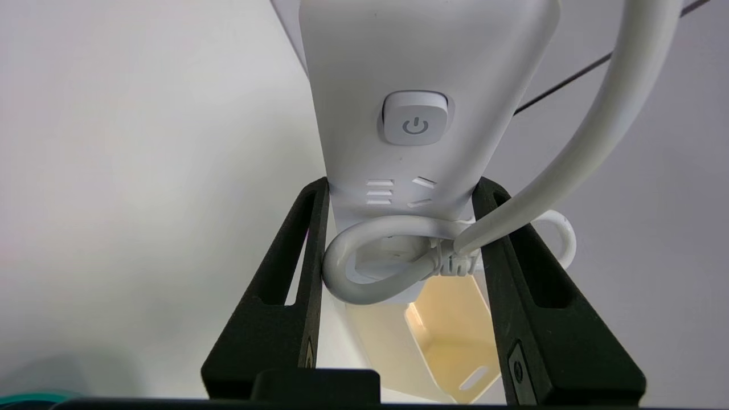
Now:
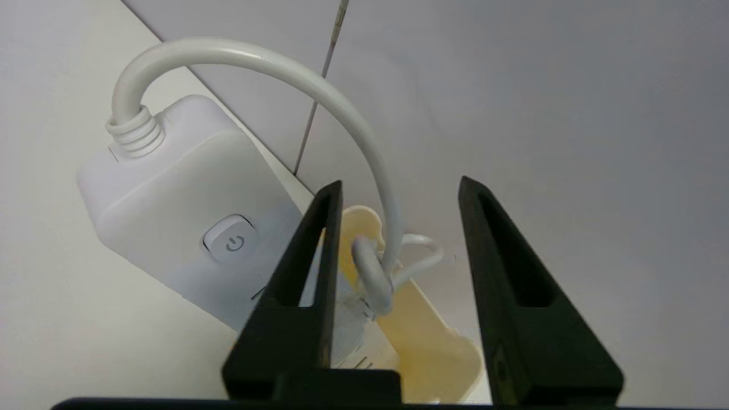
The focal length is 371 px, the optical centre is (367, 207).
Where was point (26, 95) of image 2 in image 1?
[199, 79]
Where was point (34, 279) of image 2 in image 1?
[187, 222]
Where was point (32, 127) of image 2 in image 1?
[199, 106]
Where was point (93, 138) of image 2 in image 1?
[237, 126]
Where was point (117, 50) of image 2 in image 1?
[263, 60]
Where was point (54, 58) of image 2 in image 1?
[221, 54]
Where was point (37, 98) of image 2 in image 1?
[206, 84]
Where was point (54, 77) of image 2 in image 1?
[219, 70]
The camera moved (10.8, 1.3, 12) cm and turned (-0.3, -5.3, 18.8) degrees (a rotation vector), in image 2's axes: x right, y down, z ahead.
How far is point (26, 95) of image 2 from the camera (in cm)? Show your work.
Match in image 1: (199, 79)
Lens distortion: small
With the camera's turn undone = (199, 79) rotated by (0.3, 5.3, -18.8) degrees = (207, 135)
Disparity in x = 207 - 26 = 181 px
Pixels from centre = 207 - 367 = -160 px
Depth = (focal length * move right - pixels from centre * move ahead) / disparity = (371 * 10.8 - (-160) * 12) / 181 = (4006.8 - (-1920)) / 181 = 5926.8 / 181 = 32.7 cm
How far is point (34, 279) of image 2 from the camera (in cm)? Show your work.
Match in image 1: (187, 222)
Lens distortion: small
With the camera's turn undone = (187, 222) rotated by (0.3, 5.3, -18.8) degrees = (241, 269)
Disparity in x = 241 - 34 = 207 px
Pixels from centre = 241 - 367 = -126 px
Depth = (focal length * move right - pixels from centre * move ahead) / disparity = (371 * 10.8 - (-126) * 12) / 207 = (4006.8 - (-1512)) / 207 = 5518.8 / 207 = 26.7 cm
